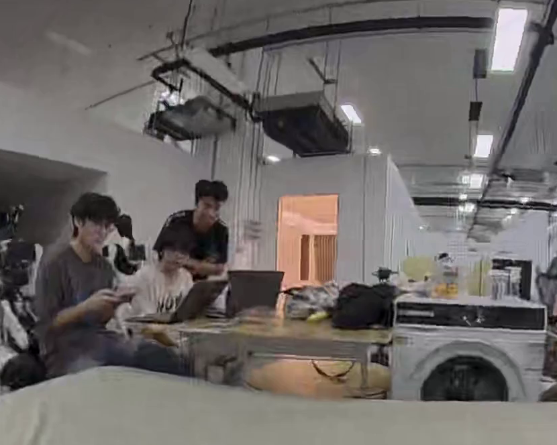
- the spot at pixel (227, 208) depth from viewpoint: 6.58 meters
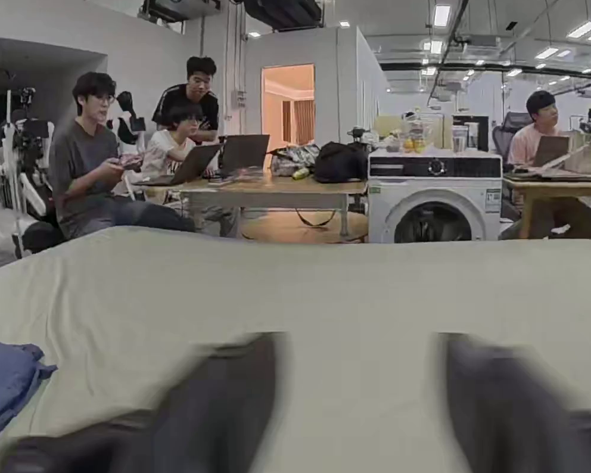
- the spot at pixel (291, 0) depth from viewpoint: 4.60 meters
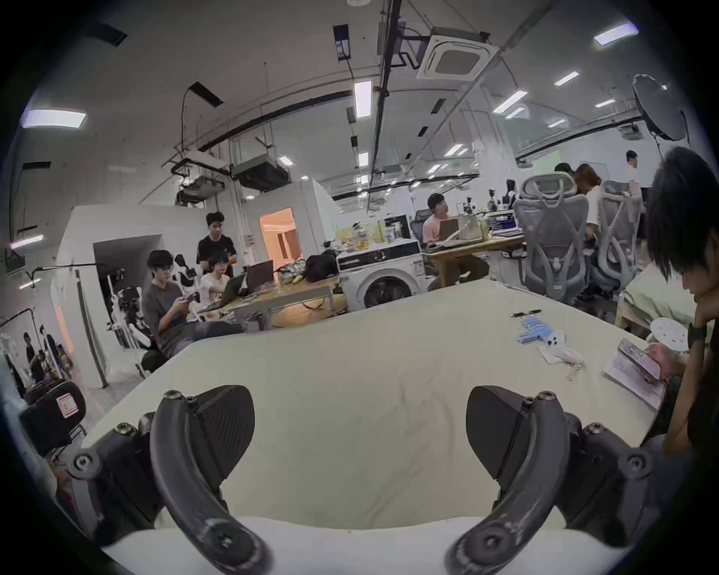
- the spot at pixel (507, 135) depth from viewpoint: 4.27 meters
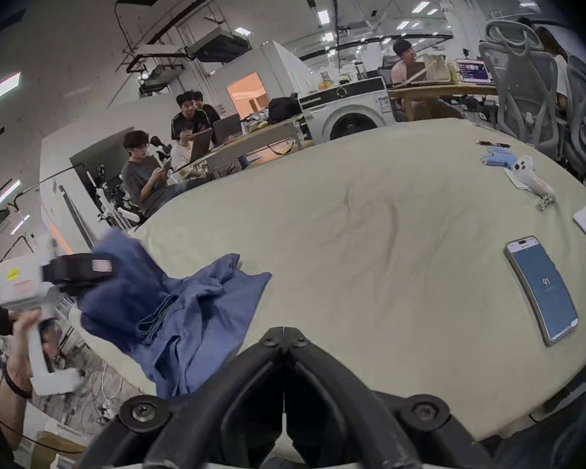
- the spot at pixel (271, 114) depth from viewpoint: 1.23 meters
